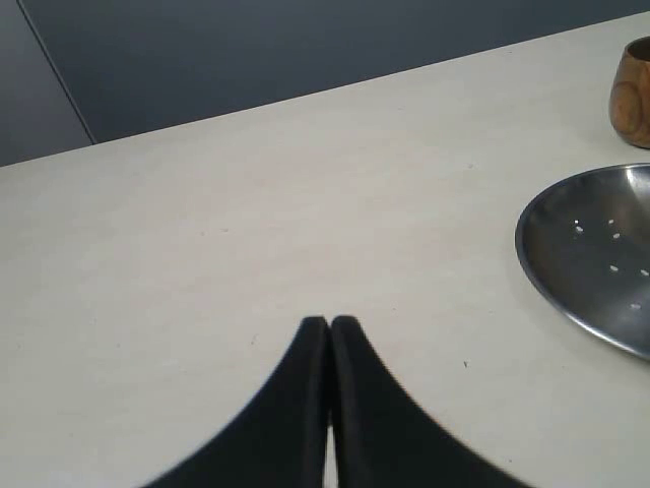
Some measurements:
<question>Looking at this photo, what's the depth of the spot at [255, 34]?
A. 140.1 cm
B. 82.5 cm</question>
<answer>B</answer>
<question>Check whether the distance from the camera to the spot at [15, 136] is below 140 cm.
A. No
B. Yes</question>
<answer>B</answer>
<question>Is the distance from the camera to the spot at [290, 306] smaller than the distance from the camera to the spot at [426, 407]?
A. No
B. Yes</question>
<answer>A</answer>
<question>Could you estimate how far the spot at [269, 306] is from the camera?
A. 156.9 cm
B. 75.0 cm
C. 35.9 cm
D. 17.2 cm</question>
<answer>C</answer>
<question>Which has the larger depth value, the spot at [186, 54] or the spot at [30, 398]?
A. the spot at [186, 54]
B. the spot at [30, 398]</question>
<answer>A</answer>
